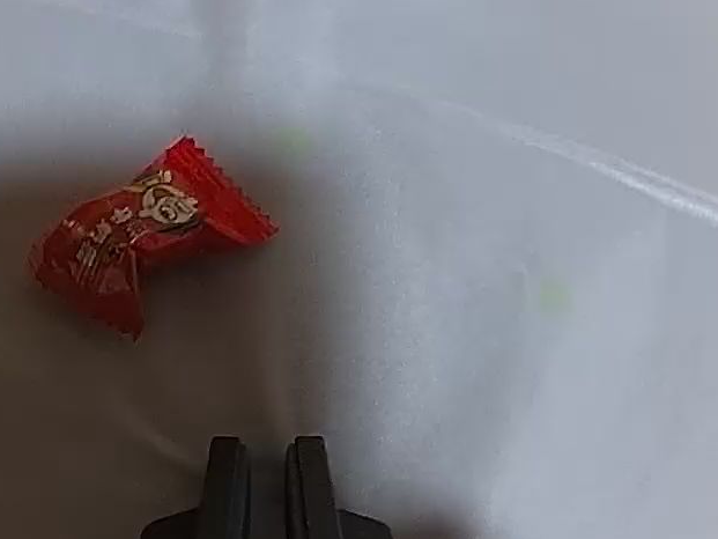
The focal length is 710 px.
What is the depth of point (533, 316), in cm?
13.0
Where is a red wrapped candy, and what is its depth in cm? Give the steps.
Location: (155, 237)
Edge pixels: (64, 302), (231, 179)
Size in pixels = sqrt((231 - 64)^2 + (302 - 179)^2) = 207 px
Real size: about 4.0 cm
Depth = focal length * real size / size in pixels = 710 * 4.0 / 207 = 13.7 cm
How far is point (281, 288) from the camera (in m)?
0.14
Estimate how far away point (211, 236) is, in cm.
13.3
